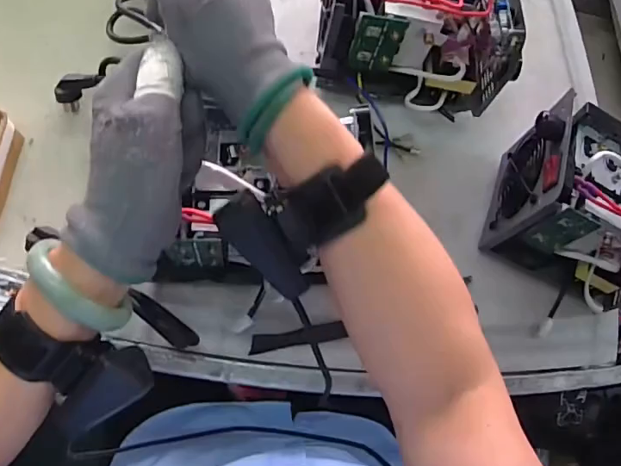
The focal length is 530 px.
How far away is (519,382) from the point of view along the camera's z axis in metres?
0.534

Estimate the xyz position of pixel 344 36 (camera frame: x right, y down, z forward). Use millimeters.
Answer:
(41, -185, 493)

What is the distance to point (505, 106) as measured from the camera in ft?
1.978

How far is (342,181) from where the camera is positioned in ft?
0.919

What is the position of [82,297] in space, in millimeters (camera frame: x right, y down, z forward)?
(-121, 38, 269)

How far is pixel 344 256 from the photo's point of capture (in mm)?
294

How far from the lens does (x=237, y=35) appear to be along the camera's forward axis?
265mm

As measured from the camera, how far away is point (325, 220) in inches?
11.42

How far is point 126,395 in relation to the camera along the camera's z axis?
288 millimetres

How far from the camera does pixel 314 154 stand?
28.1cm

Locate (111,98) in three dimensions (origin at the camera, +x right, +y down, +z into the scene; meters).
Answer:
(-0.105, -0.072, 0.260)

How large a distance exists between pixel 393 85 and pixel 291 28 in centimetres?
15.1

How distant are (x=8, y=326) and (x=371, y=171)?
8.64 inches

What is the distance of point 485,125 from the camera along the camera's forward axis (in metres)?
0.598
